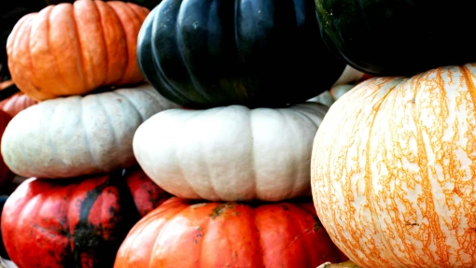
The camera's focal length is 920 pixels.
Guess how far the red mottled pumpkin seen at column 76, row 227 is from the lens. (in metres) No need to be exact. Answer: 1.53 metres
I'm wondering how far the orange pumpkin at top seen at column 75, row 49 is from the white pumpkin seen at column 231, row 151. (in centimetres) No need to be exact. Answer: 45 centimetres
